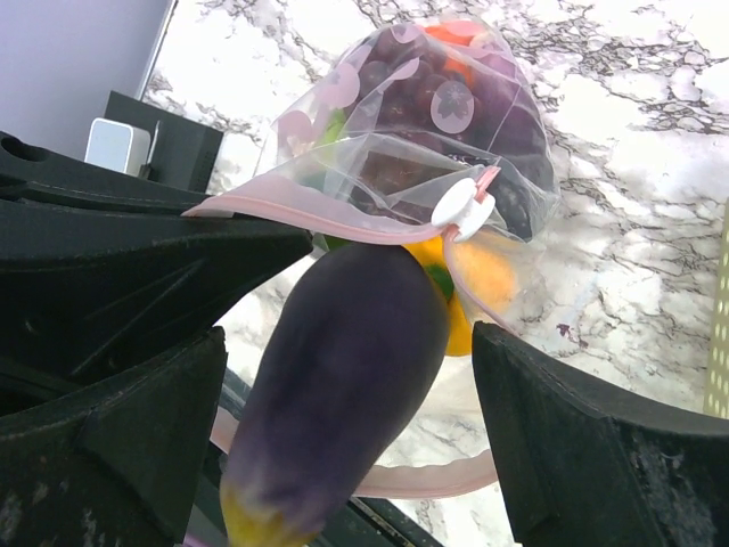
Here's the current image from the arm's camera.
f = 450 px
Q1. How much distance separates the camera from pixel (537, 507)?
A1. Roughly 95 mm from the viewpoint.

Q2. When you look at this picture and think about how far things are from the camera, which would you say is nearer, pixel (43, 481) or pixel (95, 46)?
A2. pixel (43, 481)

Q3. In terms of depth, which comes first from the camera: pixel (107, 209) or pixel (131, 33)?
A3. That would be pixel (107, 209).

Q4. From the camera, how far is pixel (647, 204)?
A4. Its depth is about 311 mm.

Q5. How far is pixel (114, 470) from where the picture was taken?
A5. It's 83 mm away.

